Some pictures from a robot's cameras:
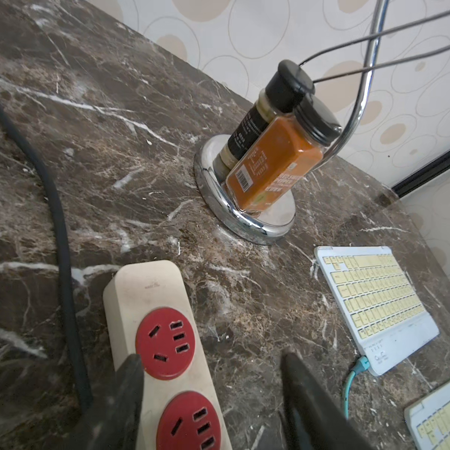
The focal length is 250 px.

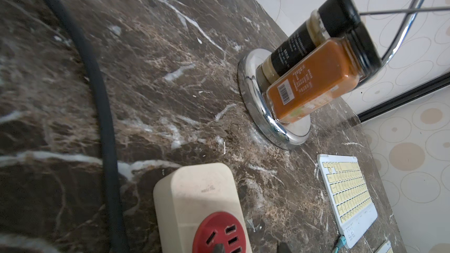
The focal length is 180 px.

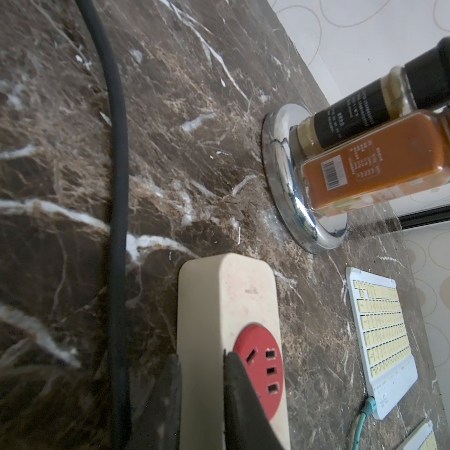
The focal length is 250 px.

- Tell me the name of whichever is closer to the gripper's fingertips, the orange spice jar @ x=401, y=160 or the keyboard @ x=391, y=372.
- The orange spice jar.
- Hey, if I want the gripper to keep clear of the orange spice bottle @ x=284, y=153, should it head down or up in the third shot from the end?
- Down.
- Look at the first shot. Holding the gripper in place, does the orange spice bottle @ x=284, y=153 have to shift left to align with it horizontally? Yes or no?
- Yes.
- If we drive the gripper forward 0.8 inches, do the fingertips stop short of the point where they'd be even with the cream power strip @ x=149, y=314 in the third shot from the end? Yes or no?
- Yes.
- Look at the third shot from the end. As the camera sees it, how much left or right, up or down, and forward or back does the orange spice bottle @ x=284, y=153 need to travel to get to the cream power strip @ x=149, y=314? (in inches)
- 3.9 inches left / 4.1 inches down / 2.4 inches back.
